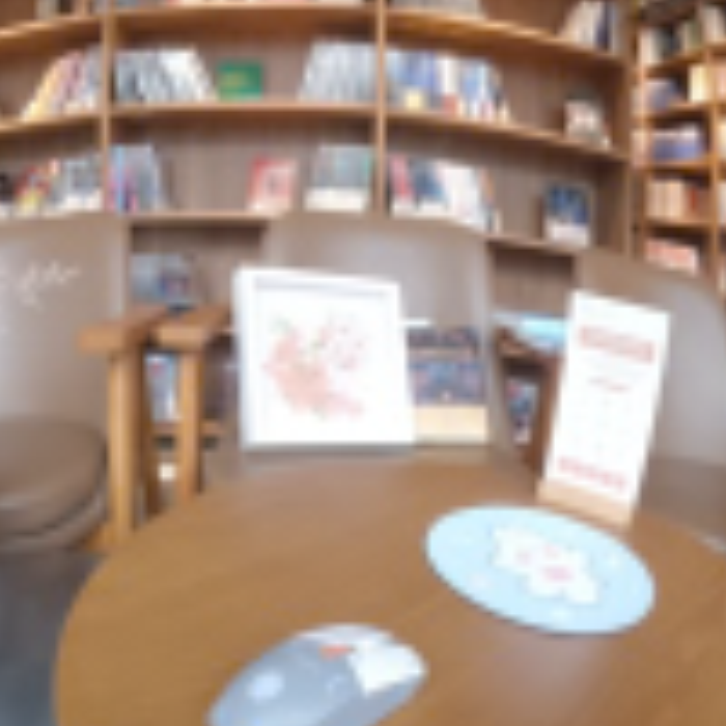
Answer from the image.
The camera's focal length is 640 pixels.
Calculate the distance from the spot at (490, 32) to the spot at (301, 141). Measure in meters. Roughly is fine. -> 0.8
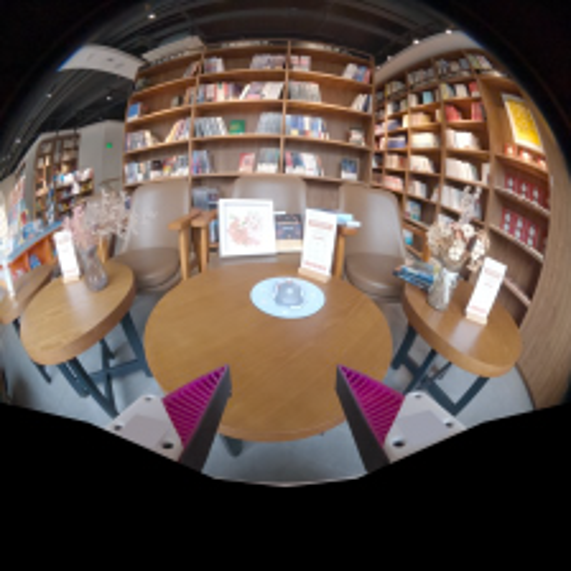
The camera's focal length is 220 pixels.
Calculate the distance from the spot at (286, 159) to the spot at (373, 110). Measure in meters. Roughly is fine. -> 1.1
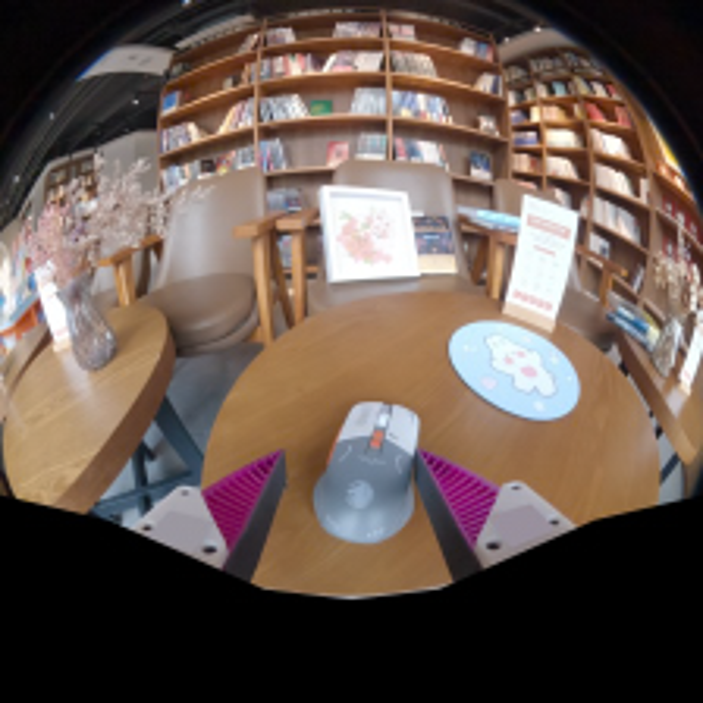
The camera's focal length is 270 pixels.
Calculate the distance from the spot at (177, 522) to the spot at (155, 262). Measure in meters. Roughly is fine. -> 1.5
